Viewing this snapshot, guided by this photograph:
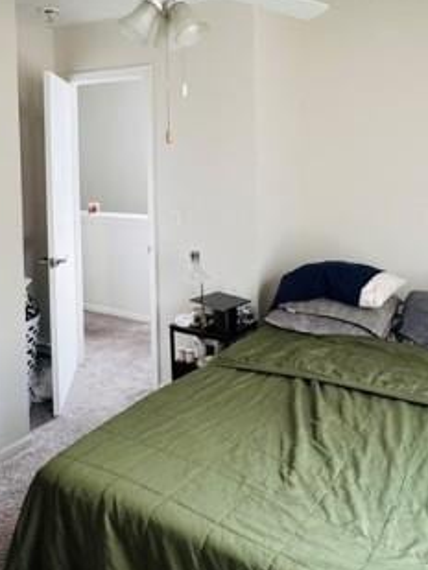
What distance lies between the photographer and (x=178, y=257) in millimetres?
3792

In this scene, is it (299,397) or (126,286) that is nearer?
(299,397)

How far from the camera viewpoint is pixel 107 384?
438 cm

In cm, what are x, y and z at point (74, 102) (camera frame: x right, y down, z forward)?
(-95, -127, 401)

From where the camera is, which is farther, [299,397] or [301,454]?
[299,397]

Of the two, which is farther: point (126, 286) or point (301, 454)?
point (126, 286)

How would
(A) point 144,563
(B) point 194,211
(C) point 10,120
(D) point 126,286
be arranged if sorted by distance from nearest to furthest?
(A) point 144,563 < (C) point 10,120 < (B) point 194,211 < (D) point 126,286

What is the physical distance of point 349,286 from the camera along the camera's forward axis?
317 centimetres

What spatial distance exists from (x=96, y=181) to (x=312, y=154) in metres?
3.17

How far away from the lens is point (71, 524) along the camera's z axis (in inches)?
75.2

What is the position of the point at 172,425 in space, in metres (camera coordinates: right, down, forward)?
(-0.14, 0.45, 2.23)

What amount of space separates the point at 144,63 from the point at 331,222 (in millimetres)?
1568

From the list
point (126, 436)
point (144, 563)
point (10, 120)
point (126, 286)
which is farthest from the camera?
point (126, 286)

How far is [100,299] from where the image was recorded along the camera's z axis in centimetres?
604

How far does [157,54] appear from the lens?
3.60 m

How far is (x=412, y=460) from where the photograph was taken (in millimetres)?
1992

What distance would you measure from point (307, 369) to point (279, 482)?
0.81m

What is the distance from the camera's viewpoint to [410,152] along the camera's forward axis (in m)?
3.23

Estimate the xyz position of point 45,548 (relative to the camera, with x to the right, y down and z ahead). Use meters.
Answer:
(-0.49, 0.74, 1.99)

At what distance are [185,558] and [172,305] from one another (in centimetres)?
228

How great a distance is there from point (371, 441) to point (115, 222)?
13.5ft

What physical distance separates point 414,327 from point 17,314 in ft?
6.69

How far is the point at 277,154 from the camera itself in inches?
136
